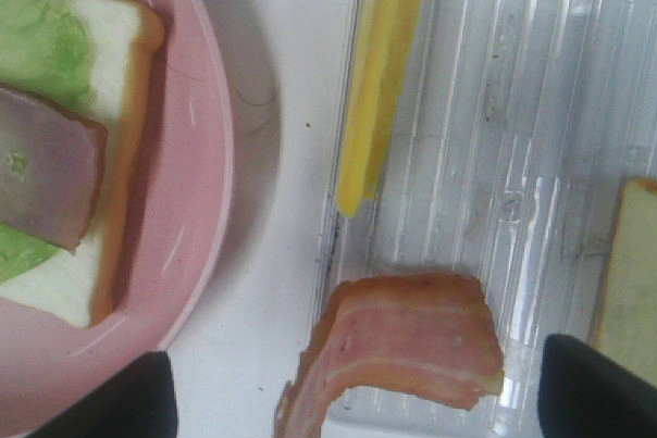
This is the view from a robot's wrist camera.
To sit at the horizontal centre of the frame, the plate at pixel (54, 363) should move right.
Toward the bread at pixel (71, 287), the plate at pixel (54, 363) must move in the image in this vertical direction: up.
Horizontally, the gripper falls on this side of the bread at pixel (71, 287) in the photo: right
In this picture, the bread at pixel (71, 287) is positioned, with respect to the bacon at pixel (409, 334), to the left.
